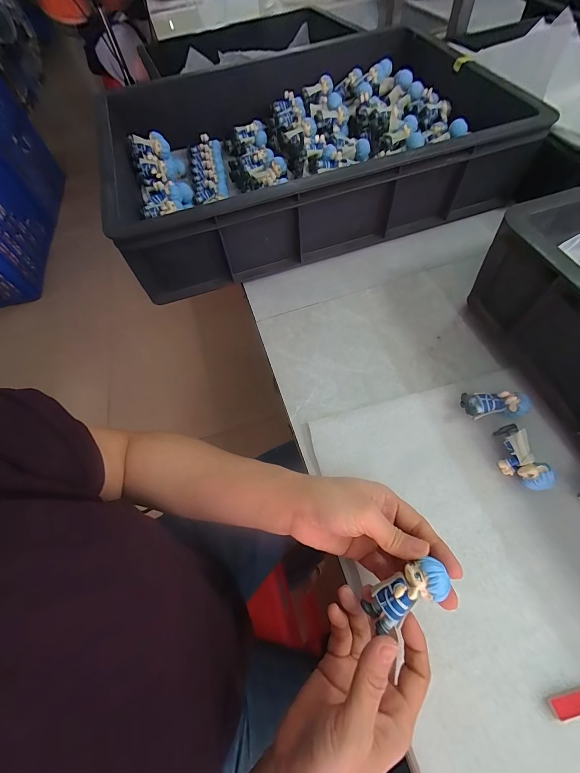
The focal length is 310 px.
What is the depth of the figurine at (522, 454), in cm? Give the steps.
Opposite edges: (501, 427), (545, 490)
Real size ≈ 7.5 cm
Size in the image = √((545 − 501)² + (490 − 427)²) = 77 px
Depth = focal length × real size ÷ size in the image = 310 × 7.5 ÷ 77 = 30.2 cm
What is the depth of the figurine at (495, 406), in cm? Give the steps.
Opposite edges: (460, 406), (530, 402)
Real size ≈ 7.3 cm
Size in the image = √((530 − 460)² + (406 − 402)²) = 70 px
Depth = focal length × real size ÷ size in the image = 310 × 7.3 ÷ 70 = 32.3 cm
